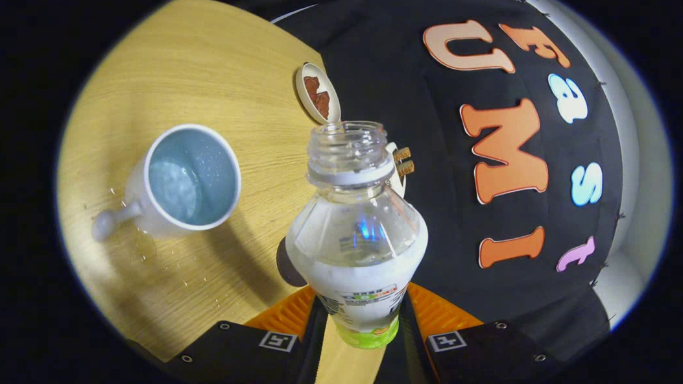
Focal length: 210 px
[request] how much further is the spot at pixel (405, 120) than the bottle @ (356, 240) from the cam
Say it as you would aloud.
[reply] Fifty-five centimetres
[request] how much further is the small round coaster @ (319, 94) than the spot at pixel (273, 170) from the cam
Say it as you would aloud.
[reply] Seventeen centimetres
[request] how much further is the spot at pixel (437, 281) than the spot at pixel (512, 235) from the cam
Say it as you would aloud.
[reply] Thirteen centimetres
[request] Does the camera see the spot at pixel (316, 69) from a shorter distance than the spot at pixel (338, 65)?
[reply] Yes
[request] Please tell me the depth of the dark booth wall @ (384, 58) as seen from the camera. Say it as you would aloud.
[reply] Sixty centimetres
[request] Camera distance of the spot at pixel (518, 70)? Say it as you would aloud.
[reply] Forty-three centimetres
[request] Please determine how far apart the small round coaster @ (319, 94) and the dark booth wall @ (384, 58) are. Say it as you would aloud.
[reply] Thirty-two centimetres
